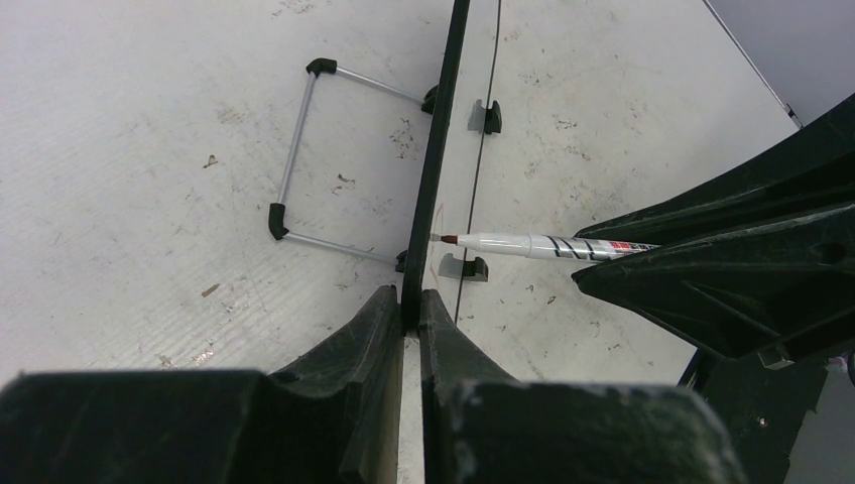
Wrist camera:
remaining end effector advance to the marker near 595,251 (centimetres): 3.0
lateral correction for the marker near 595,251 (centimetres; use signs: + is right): 7.4
